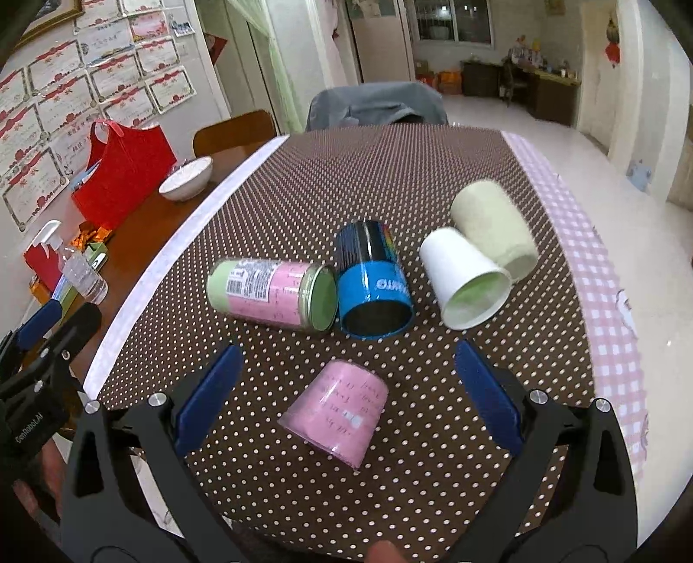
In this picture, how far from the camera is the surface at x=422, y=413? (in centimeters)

19.7

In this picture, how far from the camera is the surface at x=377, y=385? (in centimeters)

18.1

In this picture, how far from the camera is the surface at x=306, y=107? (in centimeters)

207.8

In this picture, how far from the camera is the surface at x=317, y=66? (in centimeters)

178.7

